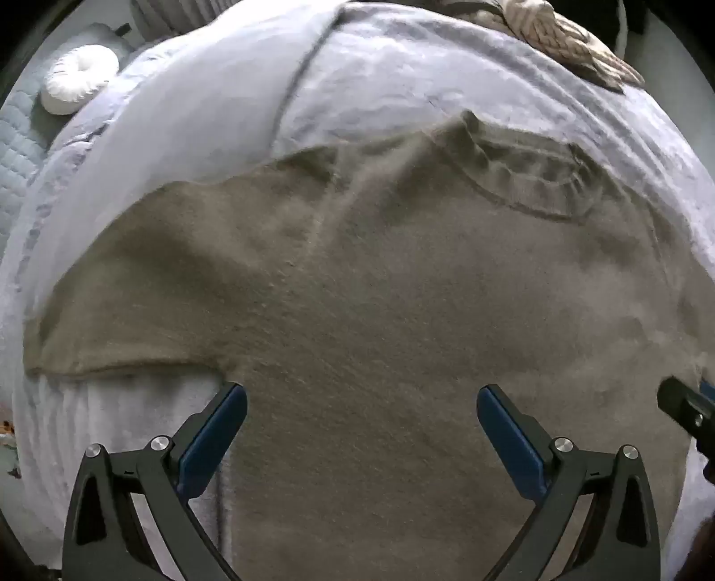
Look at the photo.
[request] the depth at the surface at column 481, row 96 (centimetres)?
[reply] Approximately 20.9cm.
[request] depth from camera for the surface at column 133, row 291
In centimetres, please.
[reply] It's roughly 14.1cm from the lens.
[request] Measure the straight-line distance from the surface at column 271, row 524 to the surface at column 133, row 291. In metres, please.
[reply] Looks like 0.177m.
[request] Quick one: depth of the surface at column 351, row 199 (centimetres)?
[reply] Its depth is about 17.5cm.
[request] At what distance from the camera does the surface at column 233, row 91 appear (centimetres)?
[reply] The camera is 21.8cm from the surface at column 233, row 91.
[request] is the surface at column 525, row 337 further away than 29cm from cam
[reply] Nope
